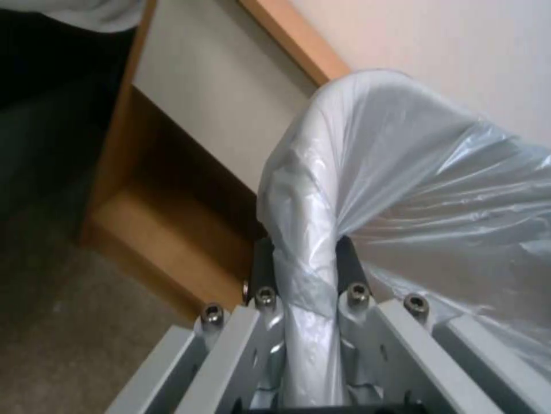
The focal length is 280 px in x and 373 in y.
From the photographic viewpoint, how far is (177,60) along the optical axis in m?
0.366

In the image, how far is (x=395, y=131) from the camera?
0.514ft

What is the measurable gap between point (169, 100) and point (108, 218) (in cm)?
23.7

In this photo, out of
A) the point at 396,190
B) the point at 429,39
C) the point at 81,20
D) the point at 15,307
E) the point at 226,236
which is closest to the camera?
the point at 396,190

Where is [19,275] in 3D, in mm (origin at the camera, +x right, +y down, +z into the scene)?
(-412, 77, 442)

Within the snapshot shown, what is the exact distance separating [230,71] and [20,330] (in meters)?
0.418

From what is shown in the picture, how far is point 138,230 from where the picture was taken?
53.9 centimetres

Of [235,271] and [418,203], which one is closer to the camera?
[418,203]

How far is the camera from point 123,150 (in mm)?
473

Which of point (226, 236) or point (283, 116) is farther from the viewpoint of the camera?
point (226, 236)

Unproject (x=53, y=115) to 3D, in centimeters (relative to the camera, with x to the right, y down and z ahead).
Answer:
(-38.9, -12.4, 48.0)

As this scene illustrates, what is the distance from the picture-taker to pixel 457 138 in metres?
0.168

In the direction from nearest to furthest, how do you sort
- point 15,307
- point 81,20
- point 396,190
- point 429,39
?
point 396,190 < point 81,20 < point 15,307 < point 429,39

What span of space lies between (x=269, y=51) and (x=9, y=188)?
506mm

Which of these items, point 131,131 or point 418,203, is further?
point 131,131

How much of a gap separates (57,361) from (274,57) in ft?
1.500

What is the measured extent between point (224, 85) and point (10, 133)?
0.335 metres

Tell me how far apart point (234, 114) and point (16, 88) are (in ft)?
0.932

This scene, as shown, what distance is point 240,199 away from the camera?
0.784m

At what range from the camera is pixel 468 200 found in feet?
0.579

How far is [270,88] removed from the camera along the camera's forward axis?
0.367 meters

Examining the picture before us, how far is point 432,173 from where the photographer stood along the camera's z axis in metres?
0.172

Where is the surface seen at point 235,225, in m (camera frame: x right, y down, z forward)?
(-0.105, 0.029, 0.724)
